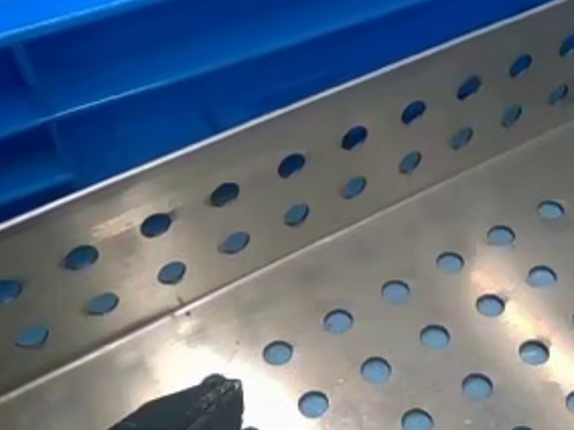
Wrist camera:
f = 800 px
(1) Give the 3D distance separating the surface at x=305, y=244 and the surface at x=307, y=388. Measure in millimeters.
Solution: About 39 mm.
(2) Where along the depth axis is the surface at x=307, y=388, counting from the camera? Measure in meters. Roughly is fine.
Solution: Roughly 0.17 m.
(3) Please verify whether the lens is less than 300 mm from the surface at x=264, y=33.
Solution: yes
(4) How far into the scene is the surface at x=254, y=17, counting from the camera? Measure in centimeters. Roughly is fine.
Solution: It's 18 cm away.
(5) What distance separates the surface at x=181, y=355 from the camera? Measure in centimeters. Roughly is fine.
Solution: Somewhere near 18 cm.
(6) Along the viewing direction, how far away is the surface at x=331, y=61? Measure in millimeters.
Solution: Around 197 mm.
